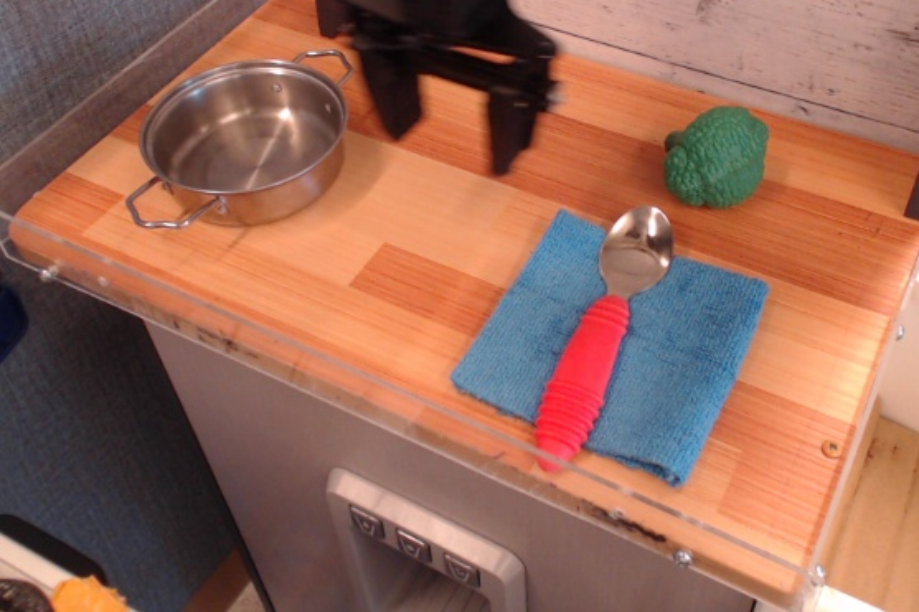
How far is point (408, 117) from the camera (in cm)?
45.9
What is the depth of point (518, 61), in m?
0.400
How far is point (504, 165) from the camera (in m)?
0.426
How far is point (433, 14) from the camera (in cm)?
39.4
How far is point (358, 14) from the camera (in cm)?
42.9
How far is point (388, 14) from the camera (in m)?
0.409
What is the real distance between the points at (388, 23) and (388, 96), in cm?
3.2
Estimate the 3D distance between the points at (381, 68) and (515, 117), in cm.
6.6
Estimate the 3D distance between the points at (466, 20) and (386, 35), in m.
0.050
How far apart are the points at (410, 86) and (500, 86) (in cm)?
7.0
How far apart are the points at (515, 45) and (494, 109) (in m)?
0.030
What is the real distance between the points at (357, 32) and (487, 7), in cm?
6.0
